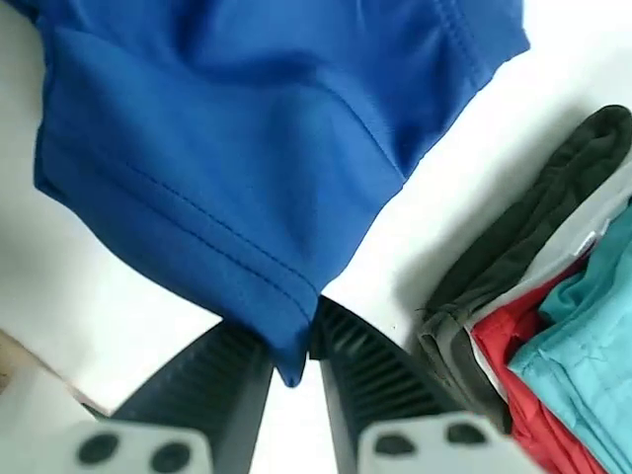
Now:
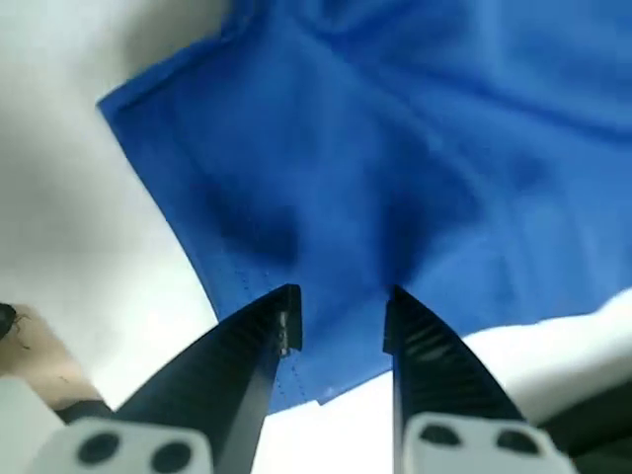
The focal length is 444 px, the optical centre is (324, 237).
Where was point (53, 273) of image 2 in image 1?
[14, 295]
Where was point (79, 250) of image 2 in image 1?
[32, 269]
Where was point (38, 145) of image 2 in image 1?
out of view
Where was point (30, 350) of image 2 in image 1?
[9, 373]
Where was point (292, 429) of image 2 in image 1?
hidden
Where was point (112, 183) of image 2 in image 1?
[45, 205]
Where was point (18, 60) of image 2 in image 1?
out of view
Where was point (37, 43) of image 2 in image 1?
out of view
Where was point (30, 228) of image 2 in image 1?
out of view
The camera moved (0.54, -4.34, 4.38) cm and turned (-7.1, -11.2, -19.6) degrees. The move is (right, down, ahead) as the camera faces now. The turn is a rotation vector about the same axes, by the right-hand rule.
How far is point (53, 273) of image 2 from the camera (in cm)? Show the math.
Same point in image 1: (14, 295)
Lens distortion: small
With the camera's turn undone = (14, 295) rotated by (7.1, 11.2, 19.6) degrees = (134, 155)
Shift in y = 155 - 273 = -118 px
Pixels from centre = 155 - 237 = -82 px
Depth = (focal length * move down - pixels from centre * move ahead) / shift = (444 * (-4.34) - (-82) * 4.38) / (-118) = (-1926.96 - (-359.16)) / (-118) = -1567.8 / (-118) = 13.3 cm
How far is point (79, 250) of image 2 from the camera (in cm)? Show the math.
Same point in image 1: (32, 269)
Lens distortion: small
With the camera's turn undone = (32, 269) rotated by (7.1, 11.2, 19.6) degrees = (154, 137)
Shift in y = 137 - 250 = -113 px
Pixels from centre = 137 - 237 = -100 px
Depth = (focal length * move down - pixels from centre * move ahead) / shift = (444 * (-4.34) - (-100) * 4.38) / (-113) = (-1926.96 - (-438)) / (-113) = -1488.96 / (-113) = 13.2 cm
